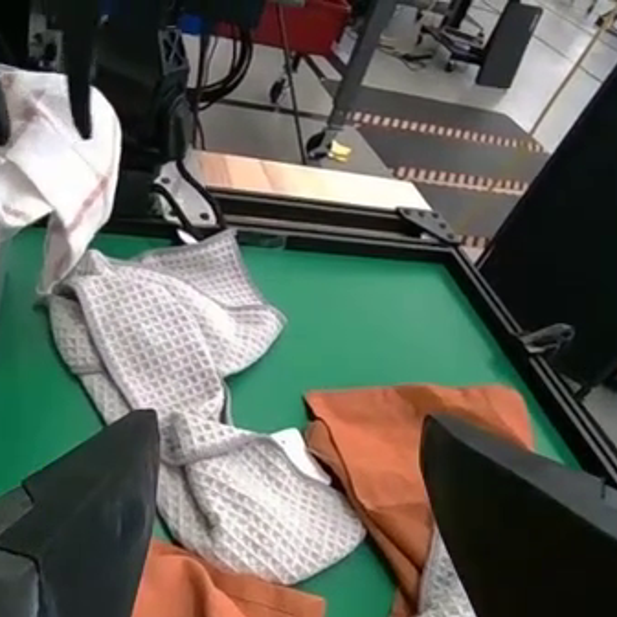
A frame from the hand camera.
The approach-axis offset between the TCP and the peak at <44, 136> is 0.209 m.
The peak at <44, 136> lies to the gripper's left.
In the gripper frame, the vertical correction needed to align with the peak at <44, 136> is 0.043 m up.
